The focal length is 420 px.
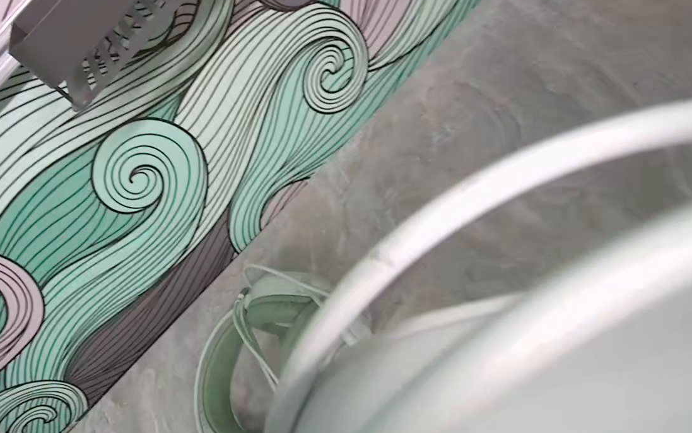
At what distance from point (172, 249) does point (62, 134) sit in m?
0.22

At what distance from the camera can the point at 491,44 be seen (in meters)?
0.62

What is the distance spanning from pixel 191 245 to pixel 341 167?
25.0cm

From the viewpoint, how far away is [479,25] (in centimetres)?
65.1

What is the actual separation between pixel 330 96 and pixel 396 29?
131 millimetres

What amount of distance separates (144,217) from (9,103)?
207mm

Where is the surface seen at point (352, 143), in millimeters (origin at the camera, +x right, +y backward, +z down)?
(4, -645, -101)

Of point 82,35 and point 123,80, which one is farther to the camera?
point 123,80

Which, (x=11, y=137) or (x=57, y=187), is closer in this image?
(x=11, y=137)

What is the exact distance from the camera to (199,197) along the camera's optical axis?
0.59 m

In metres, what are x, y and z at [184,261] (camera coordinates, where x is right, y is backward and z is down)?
(-0.250, -0.620, 0.066)

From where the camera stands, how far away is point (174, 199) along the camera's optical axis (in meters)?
0.56

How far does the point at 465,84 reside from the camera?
0.60 meters

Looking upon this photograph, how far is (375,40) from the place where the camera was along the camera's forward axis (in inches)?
24.80

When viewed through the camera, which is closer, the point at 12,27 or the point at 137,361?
the point at 12,27

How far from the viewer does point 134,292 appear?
59.3cm

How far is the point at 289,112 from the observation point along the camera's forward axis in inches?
23.91

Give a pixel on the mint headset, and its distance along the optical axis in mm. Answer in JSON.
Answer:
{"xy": [215, 381], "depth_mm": 490}
